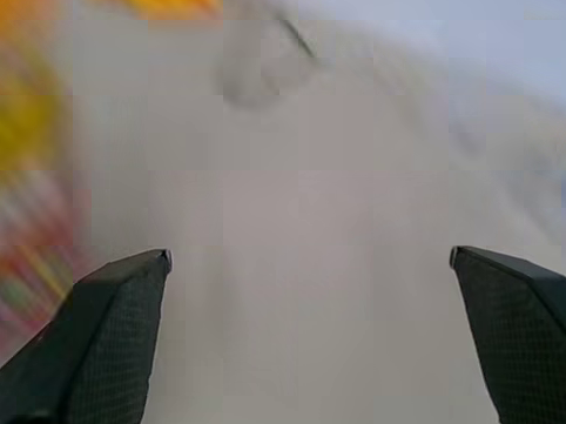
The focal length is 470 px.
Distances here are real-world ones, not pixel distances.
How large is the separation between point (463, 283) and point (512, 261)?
0.02 metres

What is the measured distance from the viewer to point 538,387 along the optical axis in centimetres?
6.8

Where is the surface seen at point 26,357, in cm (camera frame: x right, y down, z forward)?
(-3.4, 2.0, 6.2)

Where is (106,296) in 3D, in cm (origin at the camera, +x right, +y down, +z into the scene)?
(-2.7, 1.3, 7.1)

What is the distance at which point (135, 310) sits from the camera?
0.08 meters

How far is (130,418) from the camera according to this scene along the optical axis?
75 mm

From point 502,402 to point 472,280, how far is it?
0.084 ft

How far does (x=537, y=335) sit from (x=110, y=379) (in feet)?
0.21

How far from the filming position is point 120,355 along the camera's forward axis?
0.235 ft

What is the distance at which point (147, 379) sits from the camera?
85mm

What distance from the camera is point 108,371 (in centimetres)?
6.7

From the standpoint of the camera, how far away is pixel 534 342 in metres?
0.07

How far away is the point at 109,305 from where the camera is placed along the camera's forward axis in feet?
0.23

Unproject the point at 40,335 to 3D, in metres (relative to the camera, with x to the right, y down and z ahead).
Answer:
(-0.034, 0.017, 0.065)

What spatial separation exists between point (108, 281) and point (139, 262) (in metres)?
0.01

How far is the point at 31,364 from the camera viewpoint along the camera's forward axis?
61 mm
